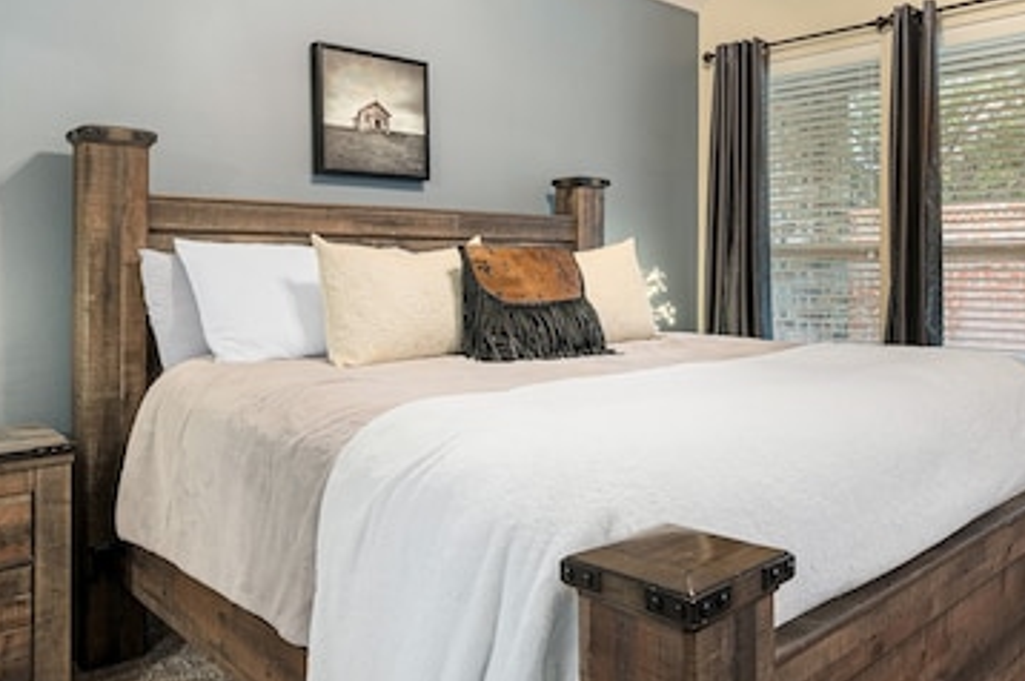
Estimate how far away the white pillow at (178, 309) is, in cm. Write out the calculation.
Edges: (152, 248), (185, 362)
Actual size ≈ 34.4 cm
Size in pixels = √((185 - 152)² + (362 - 248)²) = 119 px
Focal length ≈ 860 px
Distance from the camera = focal length · actual size / size in pixels = 860 · 34.4 / 119 = 248.6 cm
